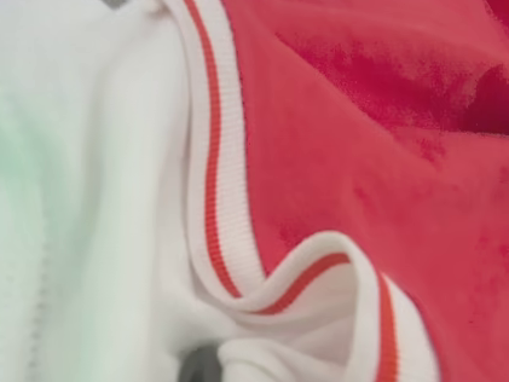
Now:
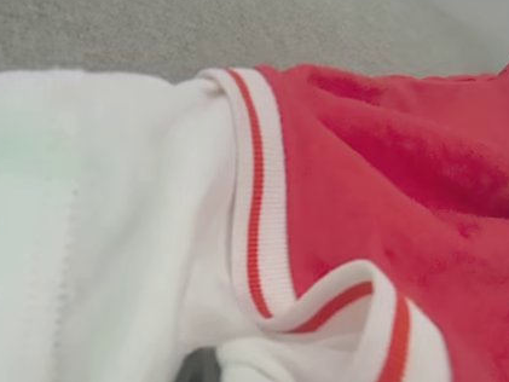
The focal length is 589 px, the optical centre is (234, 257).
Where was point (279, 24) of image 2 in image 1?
out of view
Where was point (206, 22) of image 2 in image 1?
out of view
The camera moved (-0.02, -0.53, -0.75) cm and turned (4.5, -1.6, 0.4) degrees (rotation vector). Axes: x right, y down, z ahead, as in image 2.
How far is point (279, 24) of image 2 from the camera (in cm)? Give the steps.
Match in image 1: out of view, so can't triangulate
Depth by eye ~ 21.0 cm
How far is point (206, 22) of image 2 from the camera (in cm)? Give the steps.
Match in image 1: out of view, so can't triangulate
Depth by eye ~ 18.2 cm
